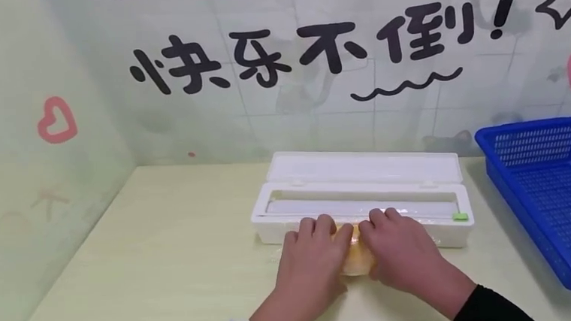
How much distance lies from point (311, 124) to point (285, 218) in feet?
0.72

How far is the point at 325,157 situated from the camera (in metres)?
0.64

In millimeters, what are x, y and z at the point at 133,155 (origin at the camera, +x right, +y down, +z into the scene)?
(-300, -13, 819)

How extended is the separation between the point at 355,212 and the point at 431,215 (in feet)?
0.39

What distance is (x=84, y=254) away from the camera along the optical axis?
27.17 inches

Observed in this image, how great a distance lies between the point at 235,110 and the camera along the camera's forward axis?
70.1 centimetres

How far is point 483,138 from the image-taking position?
1.967 feet

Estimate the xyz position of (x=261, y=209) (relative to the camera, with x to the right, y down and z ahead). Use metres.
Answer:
(-0.035, 0.086, 0.602)

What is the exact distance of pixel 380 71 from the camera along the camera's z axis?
1.945ft

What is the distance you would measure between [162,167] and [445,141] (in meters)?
0.60

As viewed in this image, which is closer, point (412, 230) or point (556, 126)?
point (412, 230)

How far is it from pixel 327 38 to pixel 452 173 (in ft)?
1.06

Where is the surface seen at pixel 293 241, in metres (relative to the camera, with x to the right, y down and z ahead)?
(0.012, 0.116, 0.478)

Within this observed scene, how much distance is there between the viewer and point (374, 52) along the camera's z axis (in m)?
0.57

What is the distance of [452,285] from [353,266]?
0.16m

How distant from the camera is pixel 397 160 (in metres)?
0.61

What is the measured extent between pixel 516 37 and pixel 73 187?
0.79 m

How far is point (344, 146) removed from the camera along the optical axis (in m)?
0.73

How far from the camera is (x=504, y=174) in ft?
1.75
